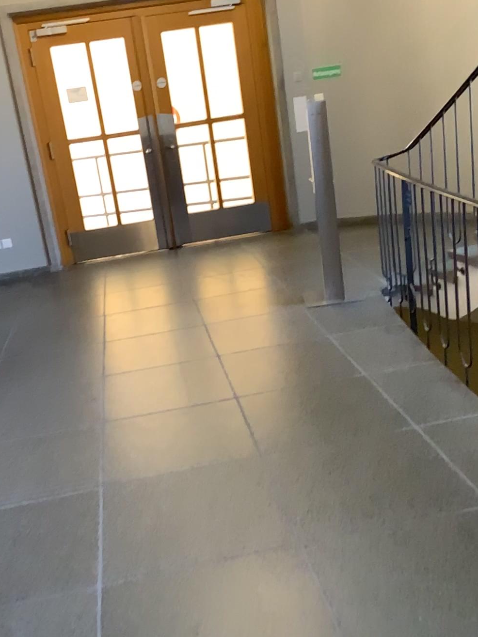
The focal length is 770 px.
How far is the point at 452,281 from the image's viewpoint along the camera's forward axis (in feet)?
12.1

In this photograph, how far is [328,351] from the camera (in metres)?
4.38

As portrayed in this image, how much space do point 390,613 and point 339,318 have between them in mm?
2733

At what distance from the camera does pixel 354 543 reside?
262 centimetres

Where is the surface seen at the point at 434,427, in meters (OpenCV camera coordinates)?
(0.84, 0.47, 3.35)

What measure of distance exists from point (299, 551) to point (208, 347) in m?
2.23

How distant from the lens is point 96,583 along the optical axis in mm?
2569

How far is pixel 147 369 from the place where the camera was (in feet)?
14.8

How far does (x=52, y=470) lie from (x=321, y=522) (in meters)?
1.29

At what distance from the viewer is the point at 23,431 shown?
3.87 m

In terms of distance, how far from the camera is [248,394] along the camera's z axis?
13.0 ft

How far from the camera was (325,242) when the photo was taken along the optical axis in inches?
192

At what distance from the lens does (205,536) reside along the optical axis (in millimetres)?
2763

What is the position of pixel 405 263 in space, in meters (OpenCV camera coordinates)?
(0.99, -0.33, 4.61)

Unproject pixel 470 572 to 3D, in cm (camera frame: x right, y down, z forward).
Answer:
(71, 78, 240)
